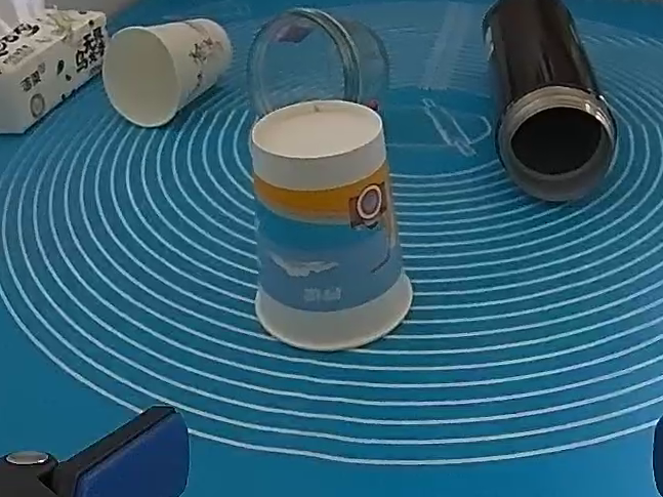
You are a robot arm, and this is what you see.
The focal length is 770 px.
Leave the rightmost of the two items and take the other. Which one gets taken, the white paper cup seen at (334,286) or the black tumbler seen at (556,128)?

the white paper cup

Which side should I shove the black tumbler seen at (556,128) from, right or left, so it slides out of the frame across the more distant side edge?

right

